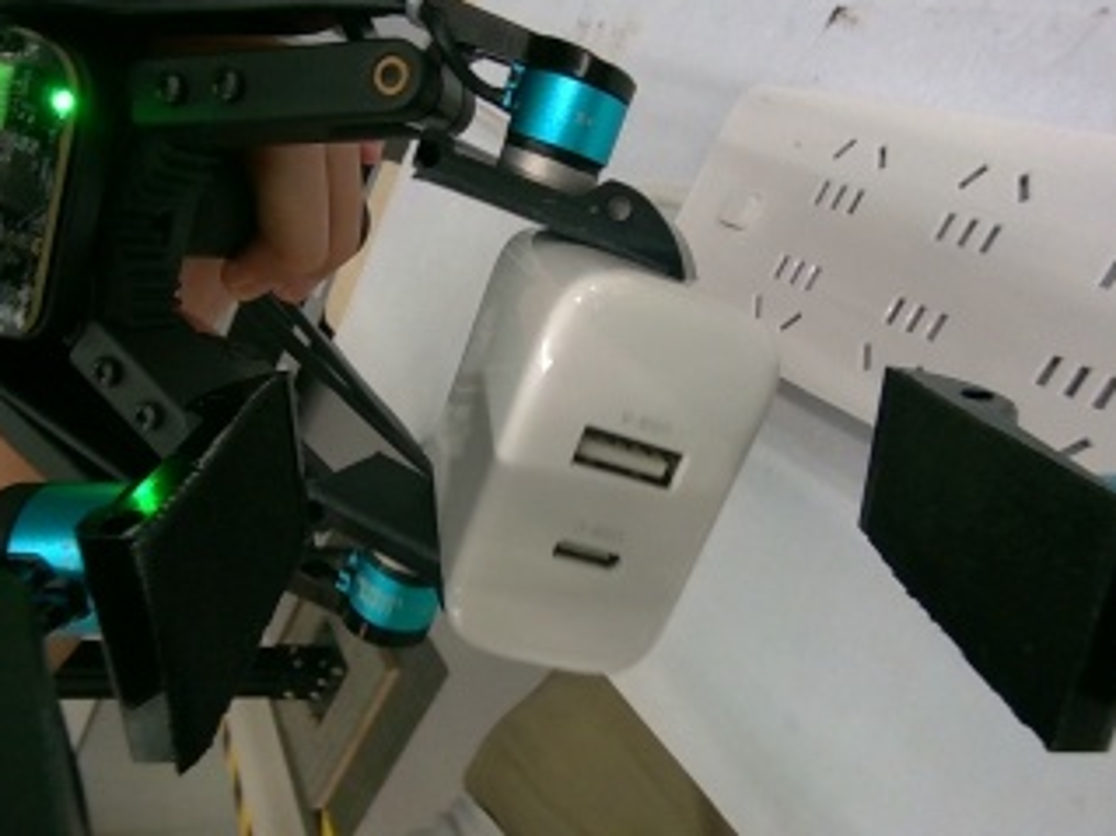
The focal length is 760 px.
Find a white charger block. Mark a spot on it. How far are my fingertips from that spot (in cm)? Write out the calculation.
Where the fingertips would meet: at (569, 459), depth ≈ 11.2 cm
White charger block: at (617, 379), depth ≈ 6.7 cm
Forward = object depth - fingertip depth = 6.7 - 11.2 = -4.5 cm
Right of the fingertips ≈ 0.1 cm
Down from the fingertips ≈ -1.0 cm
Straight-line distance = √(forward² + right² + down²) = √((-4.5)² + 0.1² + (-1.0)²) = 4.6 cm
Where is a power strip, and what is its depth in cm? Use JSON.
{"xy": [1009, 253], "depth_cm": 18.8}
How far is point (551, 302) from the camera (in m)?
0.068
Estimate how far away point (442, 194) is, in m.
0.485
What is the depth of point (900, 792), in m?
0.204
